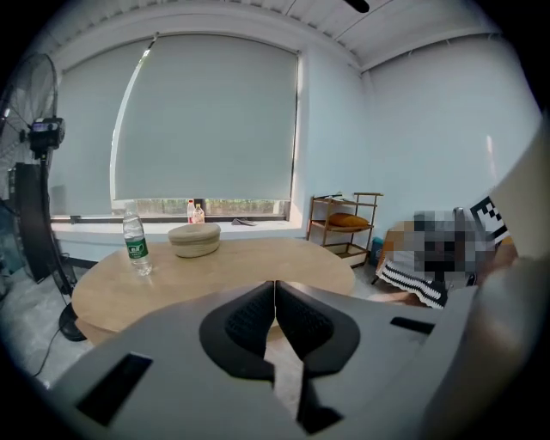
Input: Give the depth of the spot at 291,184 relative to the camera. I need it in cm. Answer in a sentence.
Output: In camera coordinates, the spot at 291,184 has a depth of 145.9 cm.
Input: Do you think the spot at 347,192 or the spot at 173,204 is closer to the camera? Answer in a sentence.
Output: Between the spot at 347,192 and the spot at 173,204, the one more in the foreground is the spot at 173,204.
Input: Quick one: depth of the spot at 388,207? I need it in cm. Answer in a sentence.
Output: The picture puts the spot at 388,207 at a depth of 141.4 cm.
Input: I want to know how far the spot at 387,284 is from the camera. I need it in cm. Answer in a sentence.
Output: The range from the camera to the spot at 387,284 is 95.4 cm.
